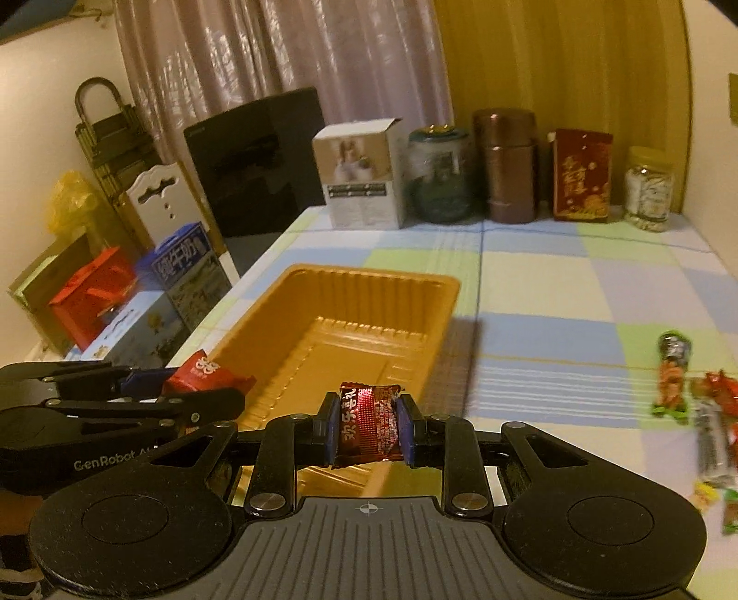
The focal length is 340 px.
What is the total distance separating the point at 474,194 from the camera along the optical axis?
554 millimetres

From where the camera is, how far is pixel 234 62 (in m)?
1.23

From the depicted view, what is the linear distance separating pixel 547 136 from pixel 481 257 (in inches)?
9.91

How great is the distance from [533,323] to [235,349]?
0.32 metres

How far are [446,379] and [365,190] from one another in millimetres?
369

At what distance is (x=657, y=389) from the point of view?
24.5cm

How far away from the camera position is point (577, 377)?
28.9cm

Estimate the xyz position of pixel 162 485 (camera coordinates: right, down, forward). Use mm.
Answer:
(-41, 34, 55)

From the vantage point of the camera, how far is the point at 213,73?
4.217ft

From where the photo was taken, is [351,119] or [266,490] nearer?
[266,490]

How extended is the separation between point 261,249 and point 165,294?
1.047 feet

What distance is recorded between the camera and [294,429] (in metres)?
0.09

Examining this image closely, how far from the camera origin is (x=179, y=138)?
1610 millimetres

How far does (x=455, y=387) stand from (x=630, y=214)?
48.8 centimetres

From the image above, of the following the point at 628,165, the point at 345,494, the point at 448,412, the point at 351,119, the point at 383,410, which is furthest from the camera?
the point at 351,119

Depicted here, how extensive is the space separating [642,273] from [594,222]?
0.525ft

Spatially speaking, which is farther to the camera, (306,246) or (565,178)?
(306,246)

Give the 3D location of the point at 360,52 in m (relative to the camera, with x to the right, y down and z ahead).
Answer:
(-0.026, -1.127, 1.140)

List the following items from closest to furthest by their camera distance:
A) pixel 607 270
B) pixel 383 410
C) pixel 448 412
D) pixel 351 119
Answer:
1. pixel 383 410
2. pixel 448 412
3. pixel 607 270
4. pixel 351 119

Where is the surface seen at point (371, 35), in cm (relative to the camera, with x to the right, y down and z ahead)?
(2.2, -117.1, 107.0)

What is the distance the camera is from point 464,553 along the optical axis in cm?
4.4

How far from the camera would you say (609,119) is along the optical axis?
433mm

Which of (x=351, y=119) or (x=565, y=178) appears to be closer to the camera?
(x=565, y=178)
